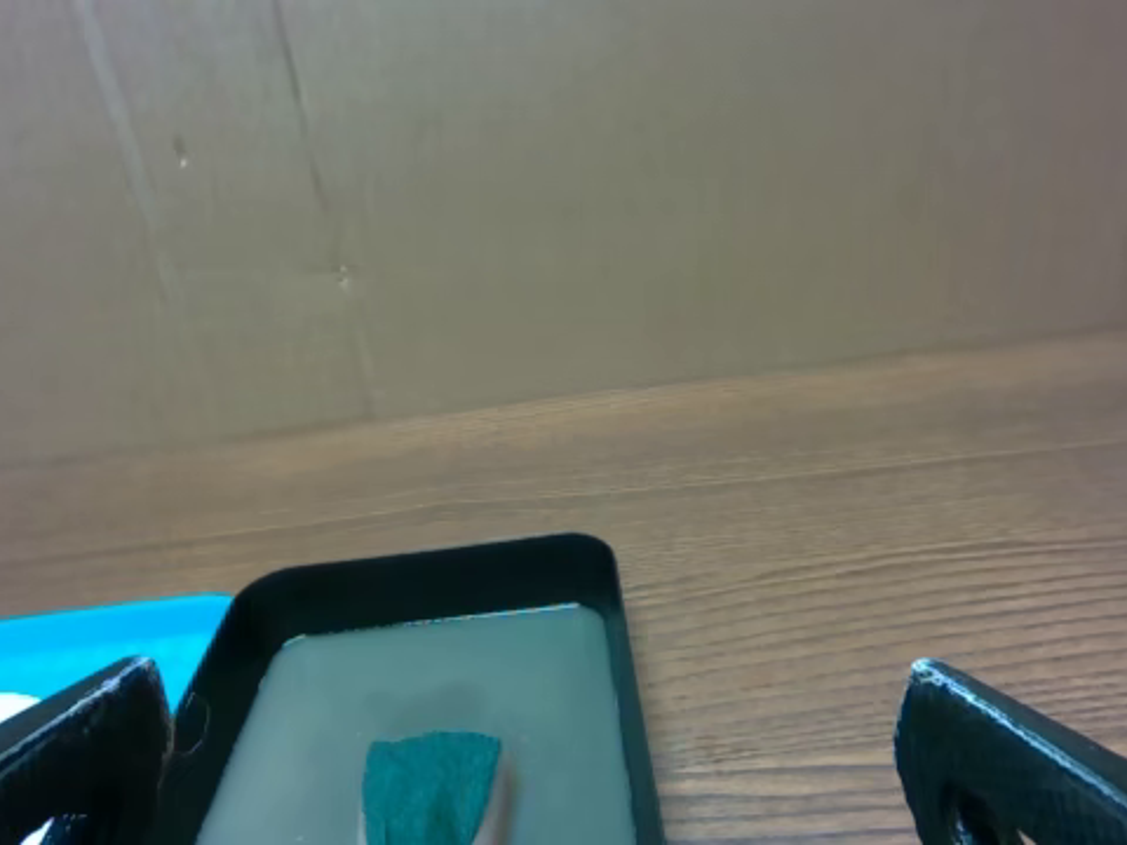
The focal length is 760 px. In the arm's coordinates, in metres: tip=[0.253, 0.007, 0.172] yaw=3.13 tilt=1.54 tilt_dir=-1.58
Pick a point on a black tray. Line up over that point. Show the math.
Black tray: at (419, 576)
Going straight down, the gripper lands: below the picture
Gap right in the picture ≈ -0.080 m
Gap up in the picture ≈ 0.238 m
Picture right, in the arm's axes = (cos(yaw), sin(yaw)) = (cos(3.13), sin(3.13)) = (-1.000, 0.012)
Picture up, in the arm's axes = (-sin(yaw), cos(yaw)) = (-0.012, -1.000)
Move = gap right × picture right + gap up × picture up = -0.080 × (-1.000, 0.012) + 0.238 × (-0.012, -1.000) = (0.077, -0.239) m
Target = tip + move = (0.253, 0.007) + (0.077, -0.239) = (0.330, -0.232) m
Distance to move = √(0.077² + (-0.239)²) = 0.251 m
Lined up already (within 0.02 m)? 0.251 ≥ 0.02, so no
